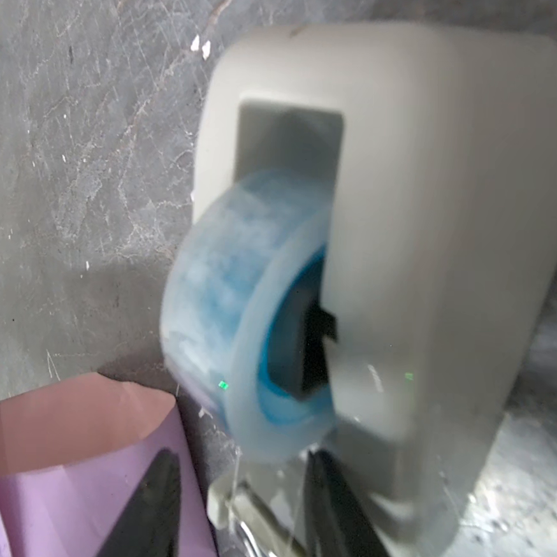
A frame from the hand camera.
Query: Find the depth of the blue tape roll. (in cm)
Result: 6.3 cm
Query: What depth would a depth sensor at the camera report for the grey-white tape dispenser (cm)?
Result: 5.4 cm
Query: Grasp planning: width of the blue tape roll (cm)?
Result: 2.4 cm
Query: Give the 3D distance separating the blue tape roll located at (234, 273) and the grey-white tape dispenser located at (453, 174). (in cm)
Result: 3.2 cm
